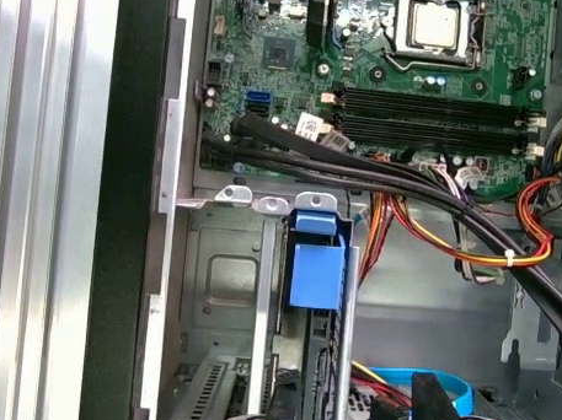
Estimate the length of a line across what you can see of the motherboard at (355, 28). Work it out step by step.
True size ≈ 24.6 cm
Edge pixels: (212, 13), (549, 49)
Apparent size = √((549 − 212)² + (49 − 13)²) = 339 px
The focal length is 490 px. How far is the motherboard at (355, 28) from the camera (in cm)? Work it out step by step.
Distance from the camera = focal length × true size / apparent size = 490 × 24.6 / 339 = 35.6 cm
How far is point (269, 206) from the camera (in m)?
0.201
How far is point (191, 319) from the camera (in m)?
0.346
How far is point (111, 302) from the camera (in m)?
0.179
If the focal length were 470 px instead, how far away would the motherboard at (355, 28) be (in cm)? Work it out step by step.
Distance from the camera = focal length × true size / apparent size = 470 × 24.6 / 339 = 34.1 cm
